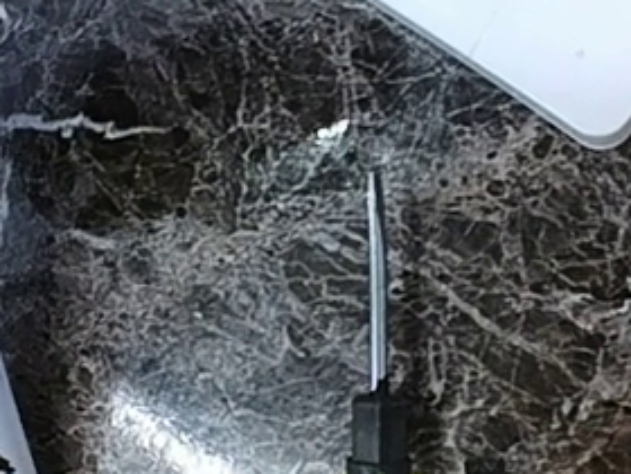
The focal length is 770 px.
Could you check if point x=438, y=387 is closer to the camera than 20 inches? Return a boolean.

True

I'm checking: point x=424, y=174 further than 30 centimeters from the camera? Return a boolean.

False

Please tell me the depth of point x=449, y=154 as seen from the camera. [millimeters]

I'd estimate 175 millimeters.

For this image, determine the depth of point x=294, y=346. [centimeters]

Close to 18.6 centimeters.

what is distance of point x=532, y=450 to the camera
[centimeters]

It's 16.1 centimeters away.

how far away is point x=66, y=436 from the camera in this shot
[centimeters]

Somewhere near 21.3 centimeters.

